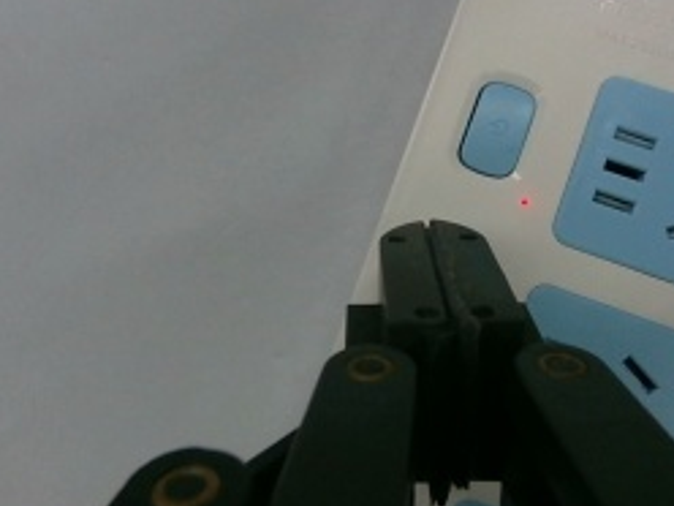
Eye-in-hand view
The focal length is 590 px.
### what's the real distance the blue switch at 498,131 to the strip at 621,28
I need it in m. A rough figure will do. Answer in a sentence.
As the crow flies, the blue switch at 498,131 to the strip at 621,28 is 0.03 metres.

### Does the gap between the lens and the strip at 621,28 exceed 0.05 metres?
yes

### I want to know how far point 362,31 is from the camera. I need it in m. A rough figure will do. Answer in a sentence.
Measured from the camera, point 362,31 is 0.15 metres away.

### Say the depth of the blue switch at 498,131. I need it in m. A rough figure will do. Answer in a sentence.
The blue switch at 498,131 has a depth from the camera of 0.11 metres.

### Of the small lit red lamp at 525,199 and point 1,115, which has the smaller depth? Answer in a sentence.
Of the small lit red lamp at 525,199 and point 1,115, nearest the camera position is the small lit red lamp at 525,199.

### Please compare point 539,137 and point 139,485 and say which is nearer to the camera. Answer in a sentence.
Comparing how far point 539,137 and point 139,485 are from the camera, the nearer is point 139,485.

